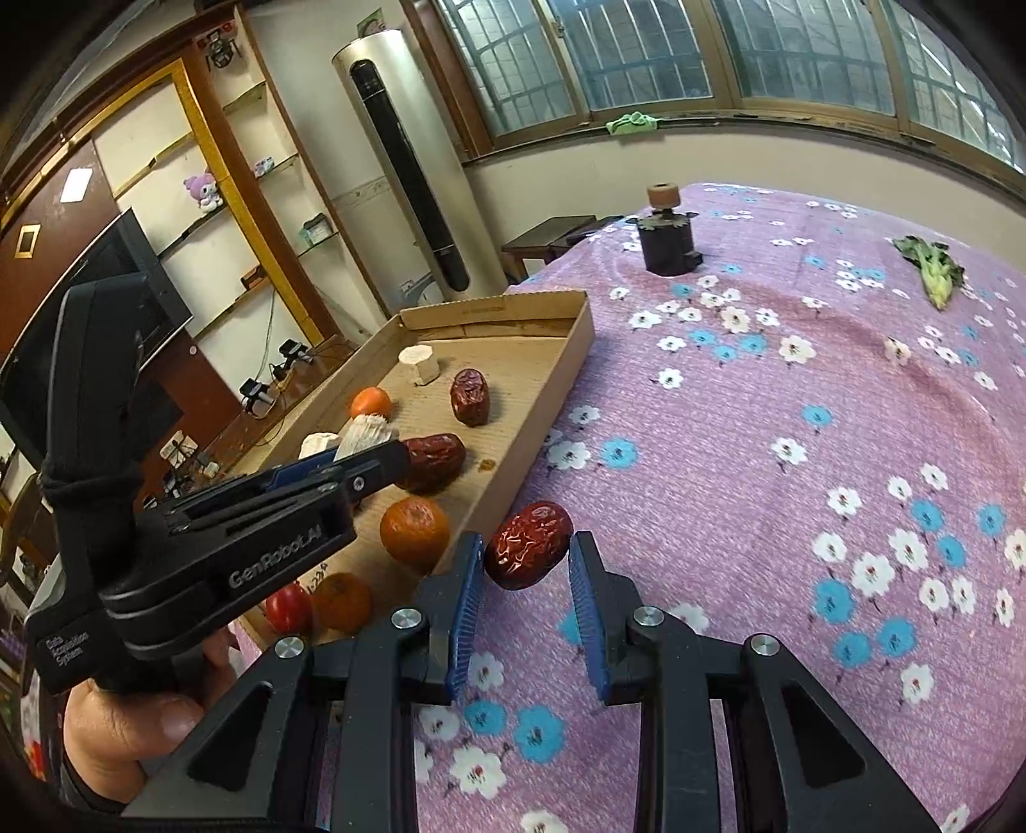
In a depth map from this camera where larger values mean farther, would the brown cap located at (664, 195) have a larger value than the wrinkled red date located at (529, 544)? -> Yes
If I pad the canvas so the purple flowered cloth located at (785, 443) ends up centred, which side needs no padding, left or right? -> Left
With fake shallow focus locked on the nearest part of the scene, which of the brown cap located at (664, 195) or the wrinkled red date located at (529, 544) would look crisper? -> The wrinkled red date
